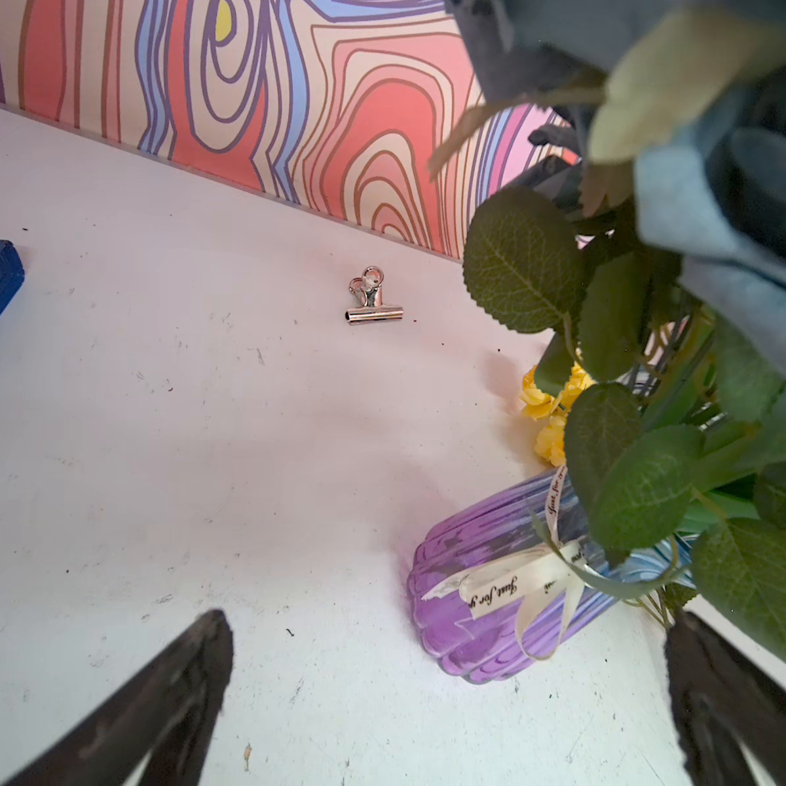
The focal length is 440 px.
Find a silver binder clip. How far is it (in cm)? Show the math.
Pixel: (365, 287)
Edges: (369, 267), (375, 321)
Span in the image = sqrt((375 - 369)**2 + (321 - 267)**2) = 54 px
Real span ~ 5.4 cm
Depth = focal length * real span / span in the image = 440 * 5.4 / 54 = 44.0 cm
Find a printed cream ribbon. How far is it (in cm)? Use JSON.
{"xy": [530, 574], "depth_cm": 19.4}
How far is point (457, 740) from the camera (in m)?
0.290
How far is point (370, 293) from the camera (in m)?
0.469
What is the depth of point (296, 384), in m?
0.384
